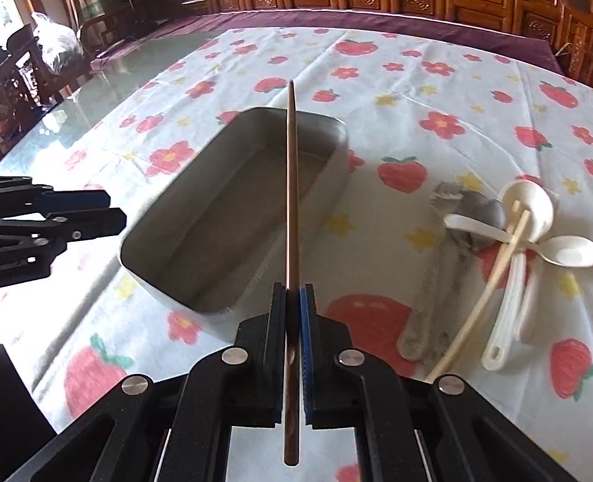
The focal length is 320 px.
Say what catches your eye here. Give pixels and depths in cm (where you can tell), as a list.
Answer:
- brown chopstick (290,188)
- pale chopstick (481,307): 20.2 cm
- empty metal tray (336,172): 26.1 cm

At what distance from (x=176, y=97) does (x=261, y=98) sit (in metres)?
0.170

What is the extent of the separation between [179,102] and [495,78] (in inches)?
20.58

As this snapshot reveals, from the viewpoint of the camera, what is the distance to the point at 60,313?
257 mm

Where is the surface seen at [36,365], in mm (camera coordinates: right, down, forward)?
(-258, 132, 223)

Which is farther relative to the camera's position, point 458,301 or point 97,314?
point 97,314

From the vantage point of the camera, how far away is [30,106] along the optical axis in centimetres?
97.3

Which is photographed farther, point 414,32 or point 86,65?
point 86,65

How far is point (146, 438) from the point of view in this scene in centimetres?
5.9

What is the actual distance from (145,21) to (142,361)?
6.342 feet

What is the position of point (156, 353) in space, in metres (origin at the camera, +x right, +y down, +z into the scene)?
(-0.110, 0.091, 0.226)

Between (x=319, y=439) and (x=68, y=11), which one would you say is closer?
(x=319, y=439)

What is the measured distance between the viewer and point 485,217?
9.23 inches

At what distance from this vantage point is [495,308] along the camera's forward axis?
207mm

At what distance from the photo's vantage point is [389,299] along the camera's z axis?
229 mm

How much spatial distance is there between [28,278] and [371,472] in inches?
6.02

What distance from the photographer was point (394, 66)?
439mm

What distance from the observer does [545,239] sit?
226 mm
